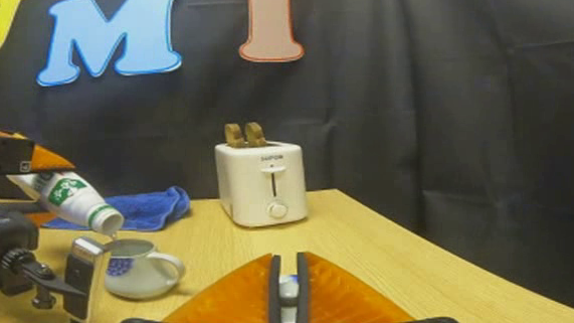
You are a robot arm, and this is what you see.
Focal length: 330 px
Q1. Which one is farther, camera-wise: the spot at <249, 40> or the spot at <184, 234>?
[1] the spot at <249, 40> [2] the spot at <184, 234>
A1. 1

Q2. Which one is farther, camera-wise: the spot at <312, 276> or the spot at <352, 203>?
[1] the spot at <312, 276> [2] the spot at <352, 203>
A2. 2

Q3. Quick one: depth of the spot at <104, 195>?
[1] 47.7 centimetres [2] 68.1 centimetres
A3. 2

